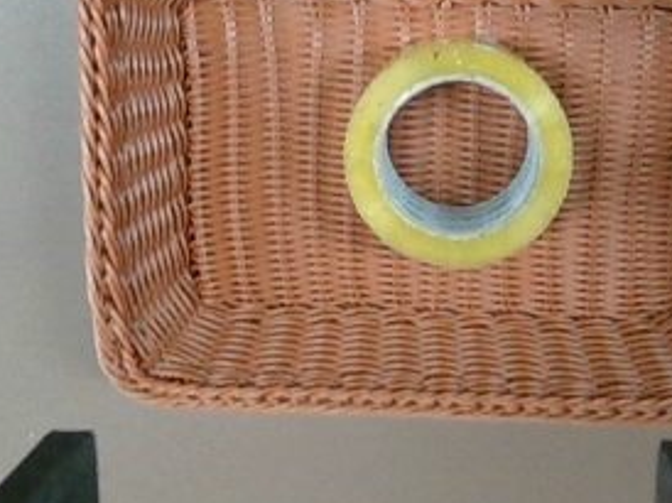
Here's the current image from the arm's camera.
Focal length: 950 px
### Would the gripper need to open wider for the tape than for the brown wicker basket at (239,35)?
no

### Hit the tape from its left side, as seen in the image: would it move toward the picture's middle?
no

### In photo terms, if a rope tied to the tape is pulled leftwards, does the tape move toward the centre or away from the centre?
toward the centre

### Photographed from the same distance, which would take up fewer pixels in the image, the brown wicker basket at (239,35) or the tape?
the tape

